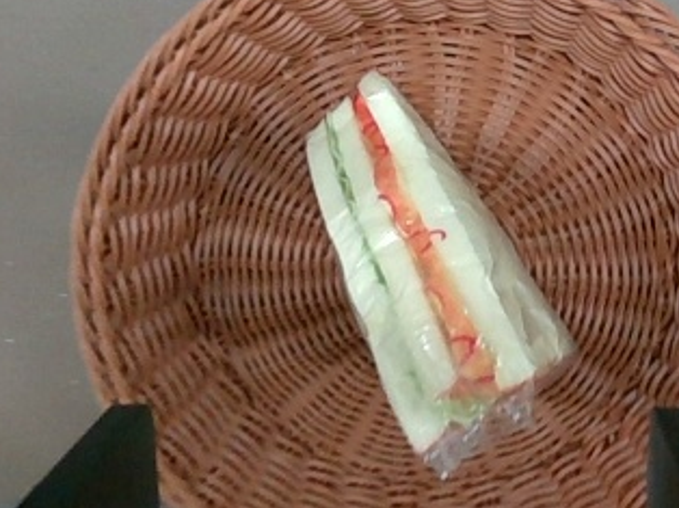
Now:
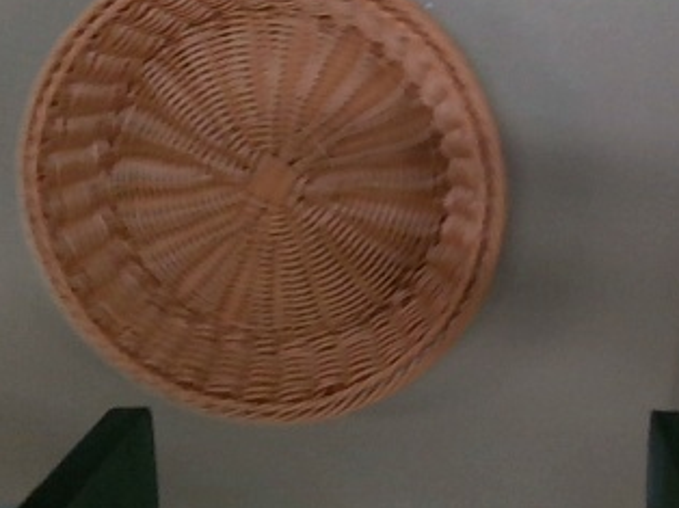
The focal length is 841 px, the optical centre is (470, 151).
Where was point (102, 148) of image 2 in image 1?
[189, 208]
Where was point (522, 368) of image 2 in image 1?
out of view
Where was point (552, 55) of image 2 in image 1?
out of view
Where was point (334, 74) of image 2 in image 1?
[530, 118]
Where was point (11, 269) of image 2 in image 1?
[43, 368]
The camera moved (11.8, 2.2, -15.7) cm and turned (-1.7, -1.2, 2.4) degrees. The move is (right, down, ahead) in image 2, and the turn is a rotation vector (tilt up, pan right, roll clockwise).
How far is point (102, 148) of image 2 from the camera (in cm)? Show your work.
Same point in image 1: (189, 208)
Lens distortion: small
Corrected for the turn = (189, 208) rotated by (1.7, 1.2, -2.4) degrees = (211, 194)
Parallax in x = 211 - 102 = 109 px
Pixels from centre = 211 - 470 = -259 px
Depth = (focal length * move right - pixels from centre * move ahead) / parallax = (841 * 11.8 - (-259) * (-15.7)) / 109 = (9923.8 - 4066.3) / 109 = 5857.5 / 109 = 53.7 cm
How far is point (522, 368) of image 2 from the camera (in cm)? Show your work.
Same point in image 1: out of view, so can't triangulate
Estimated depth ≈ 57.3 cm
